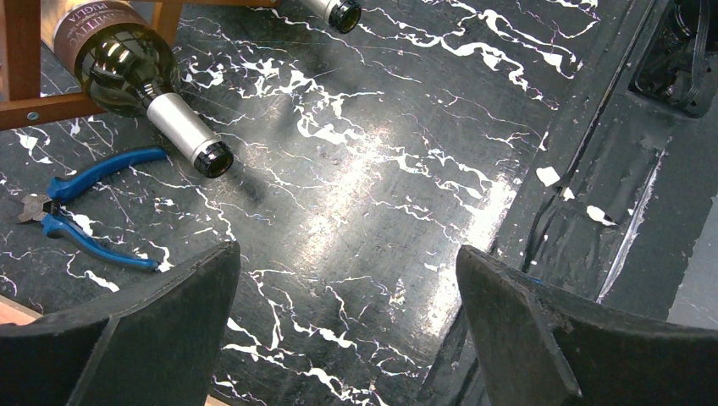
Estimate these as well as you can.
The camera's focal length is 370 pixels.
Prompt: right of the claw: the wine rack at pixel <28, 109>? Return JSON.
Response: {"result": false}

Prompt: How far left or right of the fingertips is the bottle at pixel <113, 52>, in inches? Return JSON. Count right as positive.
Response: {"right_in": -6.8}

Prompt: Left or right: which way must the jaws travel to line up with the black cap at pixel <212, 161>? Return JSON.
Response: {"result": "left"}

